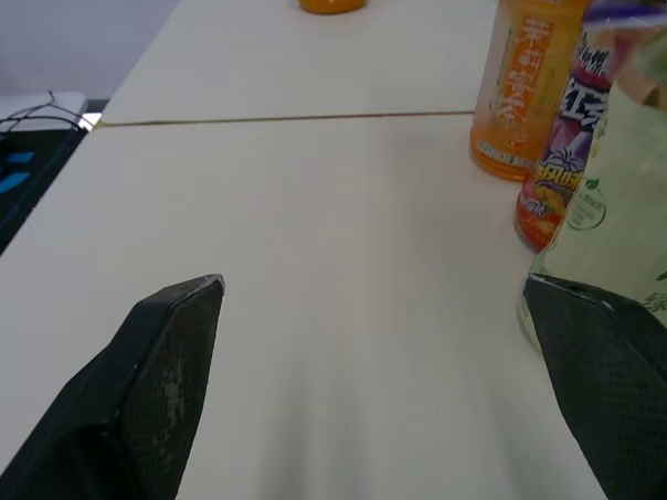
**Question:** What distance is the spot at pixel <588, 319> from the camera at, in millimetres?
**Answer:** 77 millimetres

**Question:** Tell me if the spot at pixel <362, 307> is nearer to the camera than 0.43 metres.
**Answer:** yes

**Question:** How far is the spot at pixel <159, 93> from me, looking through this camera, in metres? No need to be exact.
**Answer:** 0.36 metres

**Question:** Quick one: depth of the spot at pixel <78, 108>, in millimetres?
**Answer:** 722 millimetres

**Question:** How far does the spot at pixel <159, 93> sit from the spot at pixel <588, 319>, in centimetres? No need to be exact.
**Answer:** 37 centimetres

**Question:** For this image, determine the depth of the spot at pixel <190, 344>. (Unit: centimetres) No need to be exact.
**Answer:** 8 centimetres

